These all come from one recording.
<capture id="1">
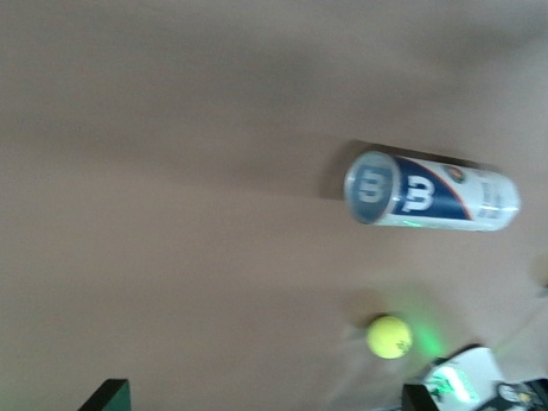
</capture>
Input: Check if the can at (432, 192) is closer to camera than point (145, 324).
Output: yes
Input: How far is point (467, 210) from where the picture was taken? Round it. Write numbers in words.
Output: forty-nine centimetres
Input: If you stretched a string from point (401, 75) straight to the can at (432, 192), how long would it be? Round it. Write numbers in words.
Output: twelve centimetres
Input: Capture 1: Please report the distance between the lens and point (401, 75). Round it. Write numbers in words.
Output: forty-three centimetres
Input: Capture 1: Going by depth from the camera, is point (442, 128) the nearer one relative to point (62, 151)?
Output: no
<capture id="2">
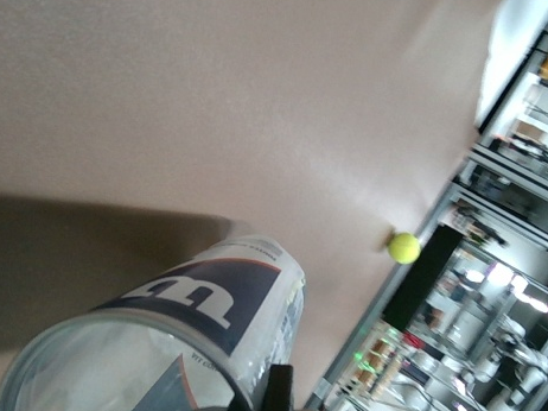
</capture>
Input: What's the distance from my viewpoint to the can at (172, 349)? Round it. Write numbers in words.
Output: twenty centimetres
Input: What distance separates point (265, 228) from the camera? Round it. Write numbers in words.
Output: thirty-seven centimetres
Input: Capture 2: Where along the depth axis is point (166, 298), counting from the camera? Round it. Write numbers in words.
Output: fourteen centimetres
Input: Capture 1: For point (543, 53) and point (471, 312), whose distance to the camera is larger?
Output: point (471, 312)
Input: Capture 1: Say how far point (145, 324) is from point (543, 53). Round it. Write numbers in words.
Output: fifty-three centimetres
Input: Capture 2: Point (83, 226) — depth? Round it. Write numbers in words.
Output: twenty centimetres
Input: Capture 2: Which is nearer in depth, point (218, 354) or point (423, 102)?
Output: point (218, 354)
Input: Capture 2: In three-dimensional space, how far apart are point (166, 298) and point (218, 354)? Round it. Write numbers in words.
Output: three centimetres
